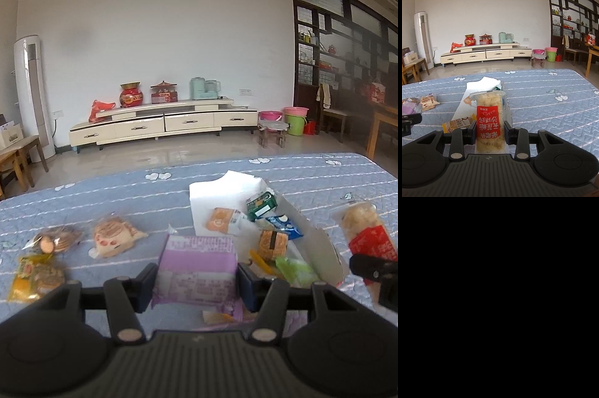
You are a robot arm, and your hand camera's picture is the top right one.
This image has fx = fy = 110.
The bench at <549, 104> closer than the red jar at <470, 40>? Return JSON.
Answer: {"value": true}
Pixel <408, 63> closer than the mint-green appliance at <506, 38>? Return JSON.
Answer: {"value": true}
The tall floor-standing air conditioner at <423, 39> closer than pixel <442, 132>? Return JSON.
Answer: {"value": false}
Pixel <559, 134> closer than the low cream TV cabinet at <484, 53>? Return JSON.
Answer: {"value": true}
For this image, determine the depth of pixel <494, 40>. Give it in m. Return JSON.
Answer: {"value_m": 2.480}
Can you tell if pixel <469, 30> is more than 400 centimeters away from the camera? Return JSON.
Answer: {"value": false}
